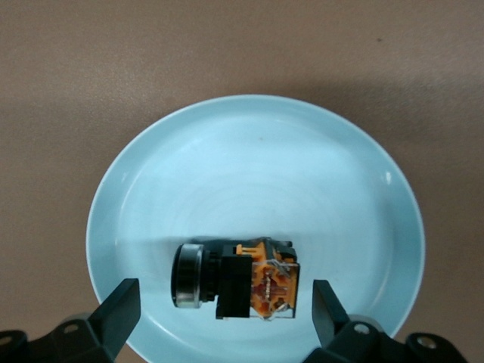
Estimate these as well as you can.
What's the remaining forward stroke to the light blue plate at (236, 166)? About 0.3 in.
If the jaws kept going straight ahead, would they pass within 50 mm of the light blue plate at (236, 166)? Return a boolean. False
